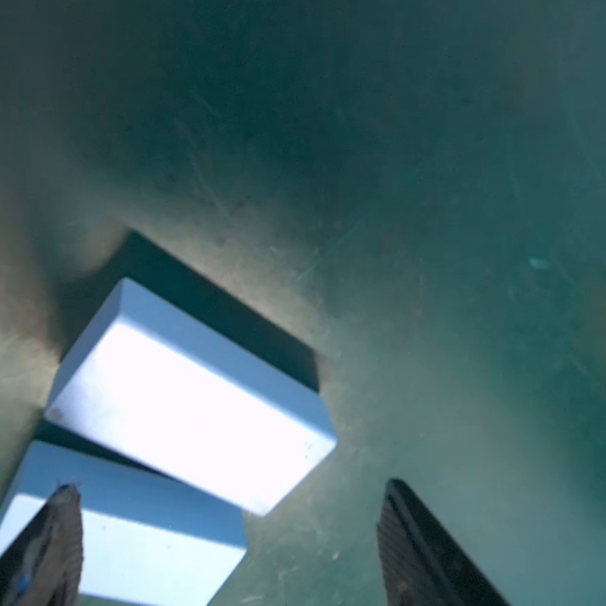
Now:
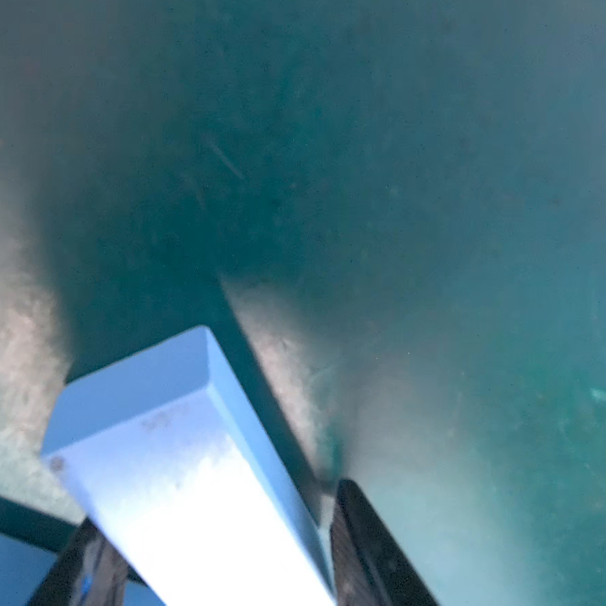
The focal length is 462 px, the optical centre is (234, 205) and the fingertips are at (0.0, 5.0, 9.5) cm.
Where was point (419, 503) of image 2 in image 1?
[404, 376]
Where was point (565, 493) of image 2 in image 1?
[527, 356]
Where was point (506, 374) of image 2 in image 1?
[455, 254]
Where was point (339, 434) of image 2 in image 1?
[327, 324]
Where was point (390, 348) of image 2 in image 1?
[358, 244]
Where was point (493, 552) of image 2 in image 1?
[476, 418]
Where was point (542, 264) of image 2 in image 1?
[466, 156]
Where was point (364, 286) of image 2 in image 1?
[328, 193]
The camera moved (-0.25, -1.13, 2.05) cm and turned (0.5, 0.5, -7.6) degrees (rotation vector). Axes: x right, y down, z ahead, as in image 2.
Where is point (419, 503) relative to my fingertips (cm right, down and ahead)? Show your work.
Match in image 1: (404, 376)
Lens distortion: small
Without the rotation = (404, 376) rotated by (-0.5, -0.5, 7.6) degrees = (376, 401)
Parallax in y = 401 - 503 = -102 px
Pixels from centre = 401 - 205 = 196 px
Depth = (focal length * move down - pixels from centre * move ahead) / parallax = (462 * (-1.13) - 196 * 2.05) / (-102) = (-522.06 - 401.8) / (-102) = -923.86 / (-102) = 9.1 cm
Right of the camera ≈ 3.6 cm
Down from the camera ≈ 5.5 cm
Offset = (right, down, depth) - fingertips = (3.6, 5.5, 9.1) - (0.0, 5.0, 9.5) = (3.6, 0.5, -0.4) cm
Between the fingers? maybe
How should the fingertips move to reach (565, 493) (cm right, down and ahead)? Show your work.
Match in image 1: (527, 356)
Lens distortion: small
Without the rotation = (527, 356) rotated by (-0.5, -0.5, 7.6) degrees = (500, 397)
Parallax in y = 397 - 493 = -96 px
Pixels from centre = 397 - 205 = 192 px
Depth = (focal length * move down - pixels from centre * move ahead) / parallax = (462 * (-1.13) - 192 * 2.05) / (-96) = (-522.06 - 393.6) / (-96) = -915.66 / (-96) = 9.5 cm
Right of the camera ≈ 6.9 cm
Down from the camera ≈ 5.6 cm
Offset = (right, down, depth) - fingertips = (6.9, 5.6, 9.5) - (0.0, 5.0, 9.5) = (6.9, 0.6, 0.0) cm
Between the fingers? no
